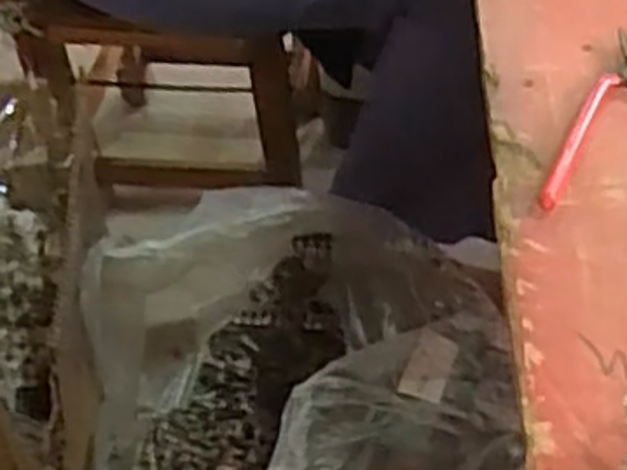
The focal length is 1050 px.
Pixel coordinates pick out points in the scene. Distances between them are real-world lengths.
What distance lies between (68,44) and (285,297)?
0.383 meters

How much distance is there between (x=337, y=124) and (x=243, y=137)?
0.129 meters

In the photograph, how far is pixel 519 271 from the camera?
43.5 cm

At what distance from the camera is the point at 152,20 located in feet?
3.656

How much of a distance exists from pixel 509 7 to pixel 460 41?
371mm

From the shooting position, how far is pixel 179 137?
1502 millimetres

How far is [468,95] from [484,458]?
39.4 centimetres

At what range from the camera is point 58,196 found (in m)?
1.019

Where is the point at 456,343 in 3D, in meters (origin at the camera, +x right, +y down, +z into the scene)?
(0.117, 0.089, 0.849)

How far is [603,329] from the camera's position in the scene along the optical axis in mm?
406

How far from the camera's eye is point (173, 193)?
4.265ft

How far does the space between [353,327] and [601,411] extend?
550 millimetres

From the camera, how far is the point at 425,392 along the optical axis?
782 mm

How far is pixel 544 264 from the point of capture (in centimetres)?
43.6

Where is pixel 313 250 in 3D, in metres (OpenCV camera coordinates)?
(0.001, 0.015, 1.004)

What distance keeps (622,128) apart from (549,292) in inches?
4.78

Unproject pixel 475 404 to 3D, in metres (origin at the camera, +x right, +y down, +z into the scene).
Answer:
(0.123, 0.129, 0.781)

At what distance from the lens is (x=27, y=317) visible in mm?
932
